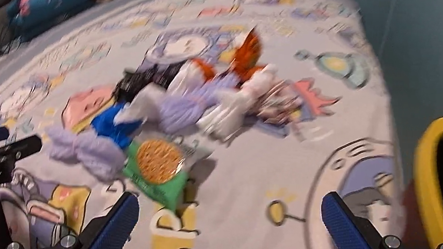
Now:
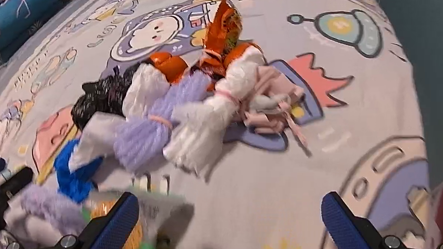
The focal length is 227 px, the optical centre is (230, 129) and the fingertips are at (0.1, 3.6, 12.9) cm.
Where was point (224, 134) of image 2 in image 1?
[244, 118]
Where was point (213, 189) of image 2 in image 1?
[232, 151]
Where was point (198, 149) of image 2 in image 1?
[228, 119]
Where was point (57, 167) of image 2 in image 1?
[100, 121]
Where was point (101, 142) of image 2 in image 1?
[151, 104]
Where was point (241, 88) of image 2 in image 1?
[262, 87]
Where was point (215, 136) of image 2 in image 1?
[240, 115]
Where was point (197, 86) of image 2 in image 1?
[229, 82]
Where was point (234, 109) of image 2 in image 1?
[253, 102]
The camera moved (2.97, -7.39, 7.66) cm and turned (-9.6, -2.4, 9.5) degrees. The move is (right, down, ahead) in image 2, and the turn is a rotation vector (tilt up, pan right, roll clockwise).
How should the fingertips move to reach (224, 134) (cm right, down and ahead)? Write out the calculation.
Match in image 1: (244, 118)
Lens distortion: small
With the camera's turn undone = (244, 118) rotated by (9.6, 2.4, -9.5) degrees = (249, 76)
Shift in y = 76 − 134 = -58 px
Pixels from centre = 76 − 129 = -53 px
Depth = (focal length × move down − pixels from centre × move ahead) / shift = (227 × (-7.39) − (-53) × 7.66) / (-58) = (-1677.53 − (-405.98)) / (-58) = -1271.55 / (-58) = 21.9 cm
Right of the camera ≈ -0.7 cm
Down from the camera ≈ 0.6 cm
Offset = (right, down, depth) − fingertips = (-0.7, 0.6, 21.9) − (0.1, 3.6, 12.9) = (-0.8, -3.0, 9.0) cm
Is that point where the fingertips would close? no
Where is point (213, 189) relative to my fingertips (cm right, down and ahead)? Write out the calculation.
Match in image 1: (232, 151)
Lens distortion: small
With the camera's turn undone = (232, 151) rotated by (9.6, 2.4, -9.5) degrees = (242, 112)
Shift in y = 112 − 189 = -77 px
Pixels from centre = 112 − 129 = -17 px
Depth = (focal length × move down − pixels from centre × move ahead) / shift = (227 × (-7.39) − (-17) × 7.66) / (-77) = (-1677.53 − (-130.22)) / (-77) = -1547.31 / (-77) = 20.1 cm
Right of the camera ≈ -1.6 cm
Down from the camera ≈ 5.5 cm
Offset = (right, down, depth) − fingertips = (-1.6, 5.5, 20.1) − (0.1, 3.6, 12.9) = (-1.7, 1.9, 7.2) cm
Is that point where the fingertips would close? no
